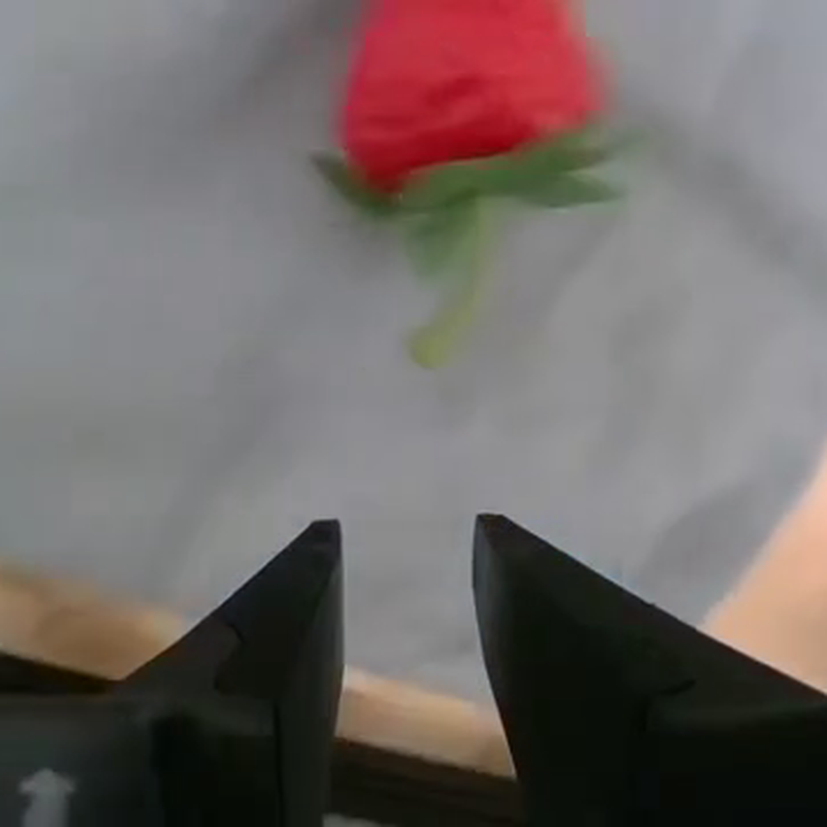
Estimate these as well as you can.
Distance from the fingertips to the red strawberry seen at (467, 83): 6.4 cm.
